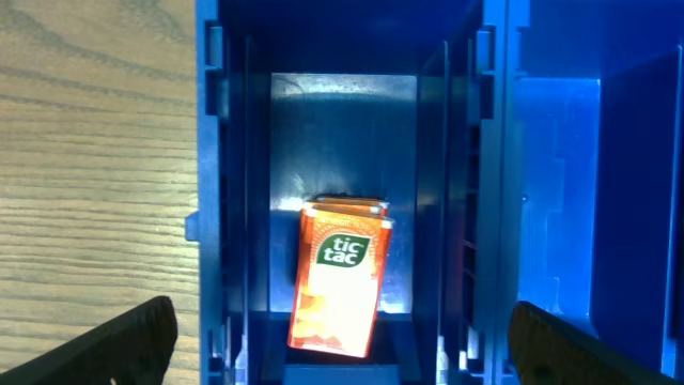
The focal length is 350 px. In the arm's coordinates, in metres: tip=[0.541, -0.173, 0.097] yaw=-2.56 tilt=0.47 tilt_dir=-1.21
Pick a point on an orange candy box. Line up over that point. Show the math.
Orange candy box: at (340, 280)
Where the gripper would land: (330, 277)
Gap right in the picture ~ 0.004 m
Gap up in the picture ~ -0.001 m
Picture right, in the arm's axes = (cos(yaw), sin(yaw)) = (cos(-2.56), sin(-2.56)) = (-0.836, -0.549)
Picture up, in the arm's axes = (-sin(yaw), cos(yaw)) = (0.549, -0.836)
Move = gap right * picture right + gap up * picture up = 0.004 * (-0.836, -0.549) + (-0.001) * (0.549, -0.836) = (-0.004, -0.001) m
Goal = tip + move = (0.541, -0.173) + (-0.004, -0.001) = (0.537, -0.174) m
Length of the move = sqrt((-0.004)**2 + (-0.001)**2) = 0.004 m
Lined up before moving (within 0.02 m)? 0.004 < 0.02, so yes
